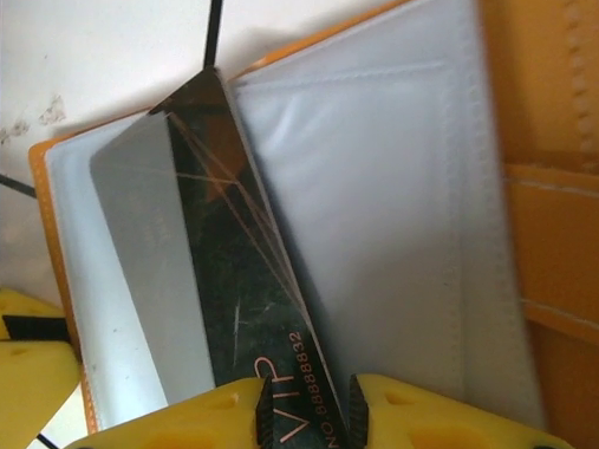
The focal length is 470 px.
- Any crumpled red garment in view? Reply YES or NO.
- NO.
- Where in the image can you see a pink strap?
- No pink strap in this image.
- Can the camera see the black credit card right now? Reply YES or NO.
- YES.
- Distance between the spot at 505,121 and the spot at 251,208 please
Use cm.
- About 4.9 cm.
- The spot at 7,49: less than 40 cm from camera? Reply YES or NO.
- YES.
